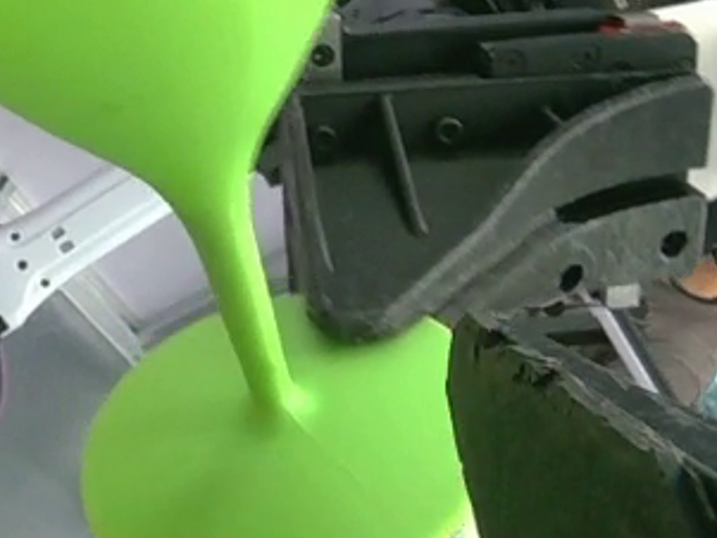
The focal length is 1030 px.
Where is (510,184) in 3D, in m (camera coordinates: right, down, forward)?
(0.031, -0.018, 0.228)

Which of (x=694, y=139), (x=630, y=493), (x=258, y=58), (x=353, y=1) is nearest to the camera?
(x=630, y=493)

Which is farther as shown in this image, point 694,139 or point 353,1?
point 353,1

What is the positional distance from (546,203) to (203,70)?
0.427 feet

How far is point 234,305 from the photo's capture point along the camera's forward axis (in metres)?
0.162

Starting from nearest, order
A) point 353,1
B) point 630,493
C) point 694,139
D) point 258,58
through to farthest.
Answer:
1. point 630,493
2. point 258,58
3. point 694,139
4. point 353,1

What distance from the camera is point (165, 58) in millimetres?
116

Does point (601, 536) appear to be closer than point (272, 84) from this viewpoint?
Yes

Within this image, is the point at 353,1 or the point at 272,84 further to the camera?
the point at 353,1

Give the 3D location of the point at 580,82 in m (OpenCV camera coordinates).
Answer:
(0.051, -0.044, 0.253)

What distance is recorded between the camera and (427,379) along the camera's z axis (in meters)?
0.185

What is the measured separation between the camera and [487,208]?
22.3 centimetres

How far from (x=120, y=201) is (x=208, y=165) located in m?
0.514

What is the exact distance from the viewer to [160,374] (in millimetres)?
196

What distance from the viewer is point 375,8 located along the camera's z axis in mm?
343

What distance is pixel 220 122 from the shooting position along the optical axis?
0.129 m

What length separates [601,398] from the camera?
110 millimetres

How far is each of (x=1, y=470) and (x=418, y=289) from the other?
0.672 metres

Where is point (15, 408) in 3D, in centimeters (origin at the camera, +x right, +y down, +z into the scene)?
(-28.4, 11.7, 83.0)

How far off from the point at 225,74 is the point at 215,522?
76 mm

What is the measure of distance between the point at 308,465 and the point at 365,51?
12.5 centimetres

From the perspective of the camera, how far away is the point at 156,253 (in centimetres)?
98.0
